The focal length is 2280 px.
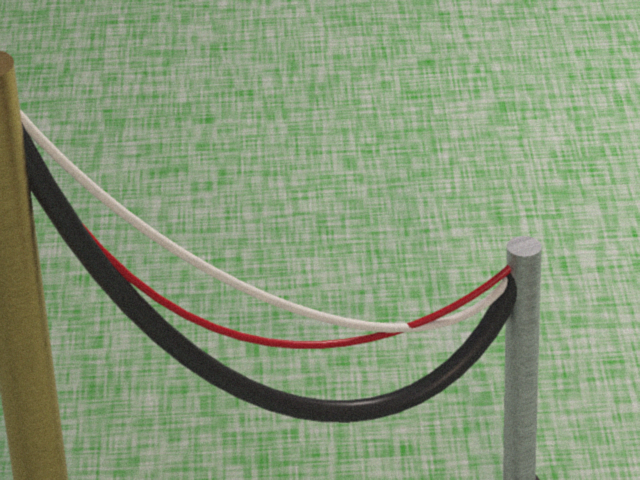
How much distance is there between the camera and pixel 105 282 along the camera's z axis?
1128 mm

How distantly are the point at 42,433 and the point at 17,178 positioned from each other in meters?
0.153

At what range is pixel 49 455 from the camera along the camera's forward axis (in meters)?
1.161

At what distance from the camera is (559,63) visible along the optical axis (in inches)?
71.09

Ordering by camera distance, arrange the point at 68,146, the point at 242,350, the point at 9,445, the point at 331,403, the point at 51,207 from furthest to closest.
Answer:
the point at 68,146, the point at 242,350, the point at 331,403, the point at 9,445, the point at 51,207

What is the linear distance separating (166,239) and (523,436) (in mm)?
286

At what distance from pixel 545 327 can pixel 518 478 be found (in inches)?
8.50

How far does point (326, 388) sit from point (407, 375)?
0.054 m

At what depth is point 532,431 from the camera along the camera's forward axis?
51.76 inches

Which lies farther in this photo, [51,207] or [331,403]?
[331,403]

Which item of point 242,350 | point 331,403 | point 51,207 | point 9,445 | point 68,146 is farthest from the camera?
point 68,146

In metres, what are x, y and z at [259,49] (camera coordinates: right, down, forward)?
(-0.049, -0.154, 1.840)

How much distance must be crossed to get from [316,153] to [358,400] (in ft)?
1.583

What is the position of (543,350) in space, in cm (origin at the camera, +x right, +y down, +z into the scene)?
(14.8, 7.3, 150.9)

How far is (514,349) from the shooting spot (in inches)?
50.33

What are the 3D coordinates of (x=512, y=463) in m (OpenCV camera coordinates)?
(0.112, 0.130, 1.327)

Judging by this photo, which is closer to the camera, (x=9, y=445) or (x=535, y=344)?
(x=9, y=445)

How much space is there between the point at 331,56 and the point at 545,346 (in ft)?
1.335

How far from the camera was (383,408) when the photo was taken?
4.128 feet

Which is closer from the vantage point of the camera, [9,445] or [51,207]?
[51,207]

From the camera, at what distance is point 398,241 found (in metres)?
1.616

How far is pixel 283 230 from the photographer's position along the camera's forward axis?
1632mm

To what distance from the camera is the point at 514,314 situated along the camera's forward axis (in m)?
1.264
